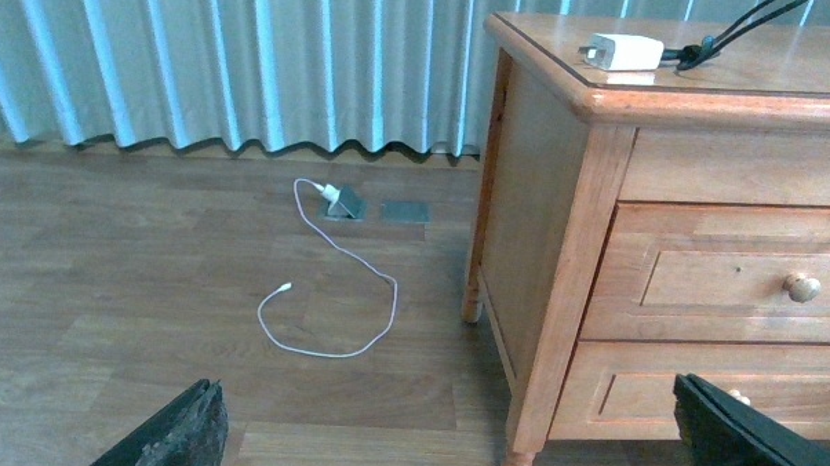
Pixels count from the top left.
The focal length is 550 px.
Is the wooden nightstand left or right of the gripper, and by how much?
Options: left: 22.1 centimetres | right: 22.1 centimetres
right: 22.1 centimetres
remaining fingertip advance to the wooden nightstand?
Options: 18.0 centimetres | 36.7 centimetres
36.7 centimetres
